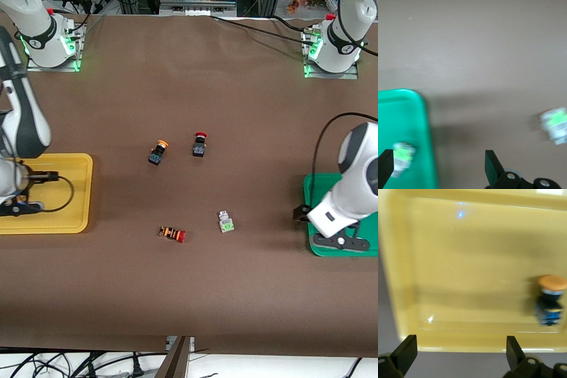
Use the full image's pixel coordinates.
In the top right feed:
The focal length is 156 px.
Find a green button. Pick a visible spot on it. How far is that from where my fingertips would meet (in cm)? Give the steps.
Where the fingertips would meet: at (440, 153), depth ≈ 16.4 cm
Green button: at (403, 157), depth ≈ 30.5 cm
Forward = object depth − fingertip depth = 30.5 − 16.4 = 14.1 cm
Right of the fingertips ≈ -8.2 cm
Down from the fingertips ≈ 6.2 cm
Distance = √(forward² + right² + down²) = √(14.1² + (-8.2)² + 6.2²) = 17.4 cm
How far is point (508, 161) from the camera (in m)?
0.330
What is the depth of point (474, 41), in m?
0.303
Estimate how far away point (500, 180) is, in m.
0.100
